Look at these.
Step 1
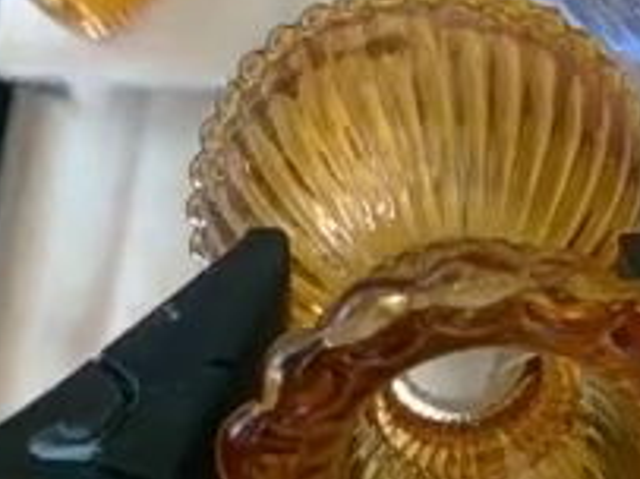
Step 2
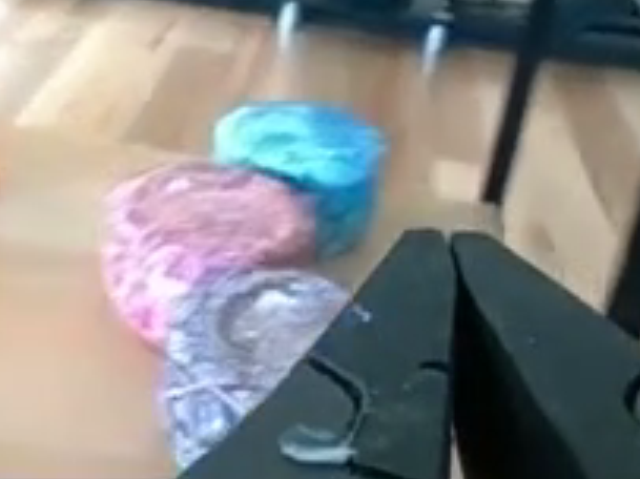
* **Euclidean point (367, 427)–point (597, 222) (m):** 0.460
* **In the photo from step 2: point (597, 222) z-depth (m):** 0.508
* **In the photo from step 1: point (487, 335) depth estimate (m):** 0.082
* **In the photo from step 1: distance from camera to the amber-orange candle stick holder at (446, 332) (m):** 0.082
